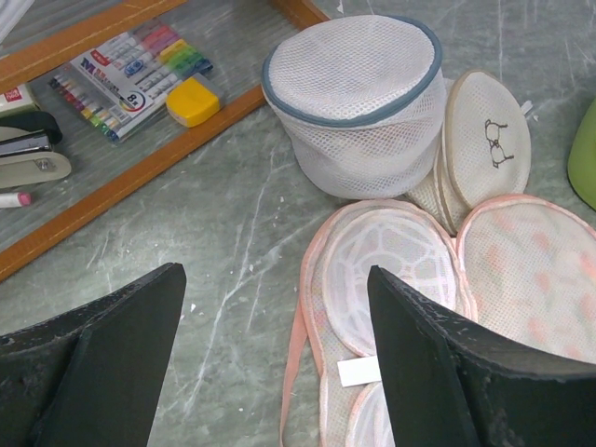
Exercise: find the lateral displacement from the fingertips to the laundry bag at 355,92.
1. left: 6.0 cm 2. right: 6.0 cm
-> 2
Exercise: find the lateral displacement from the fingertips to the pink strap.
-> right: 1.3 cm
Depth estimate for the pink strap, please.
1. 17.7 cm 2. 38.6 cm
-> 2
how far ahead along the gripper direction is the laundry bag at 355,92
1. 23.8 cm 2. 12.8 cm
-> 1
